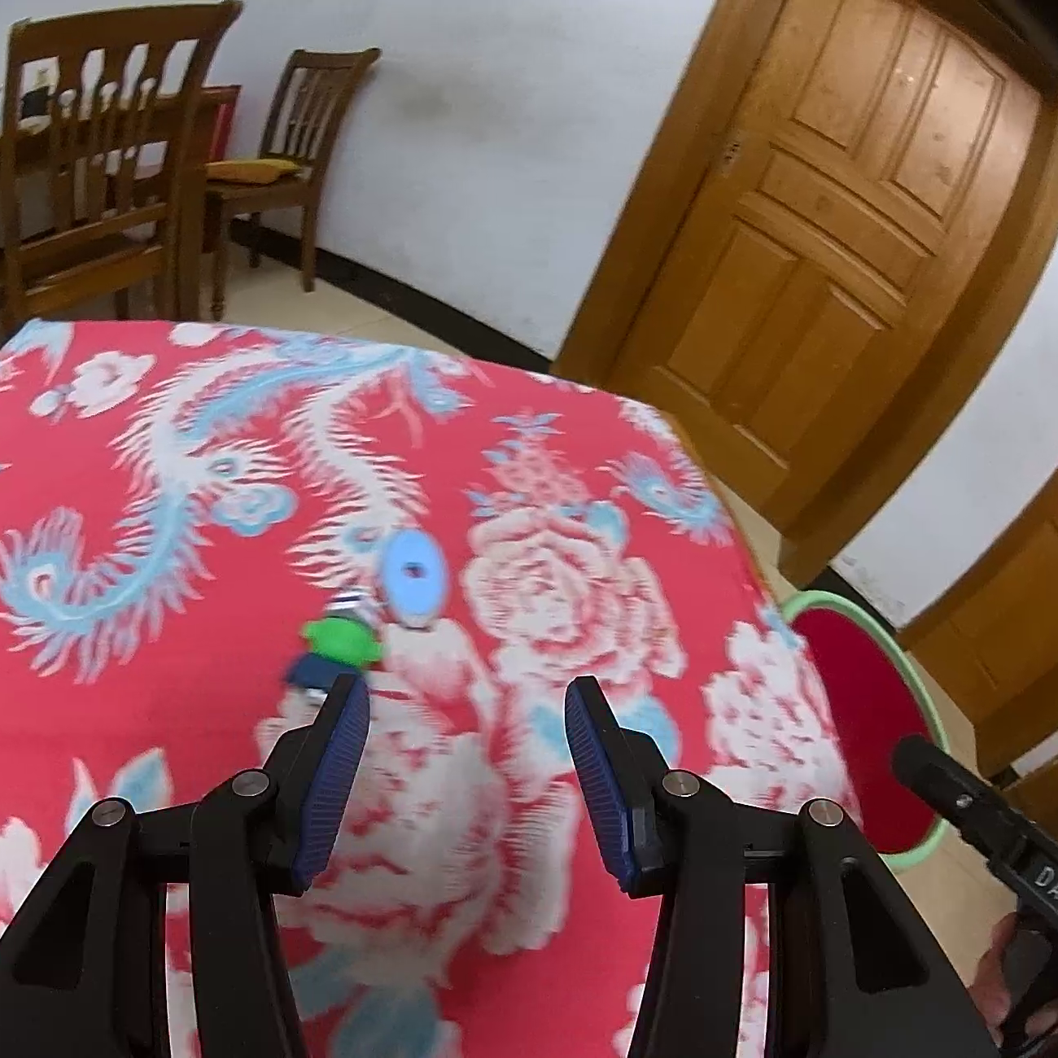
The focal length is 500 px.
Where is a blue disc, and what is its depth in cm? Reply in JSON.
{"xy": [412, 567], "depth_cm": 22.2}
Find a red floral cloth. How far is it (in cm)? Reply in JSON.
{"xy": [77, 596], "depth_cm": 16.1}
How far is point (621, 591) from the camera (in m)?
0.251
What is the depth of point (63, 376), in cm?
23.2
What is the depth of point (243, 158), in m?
1.330
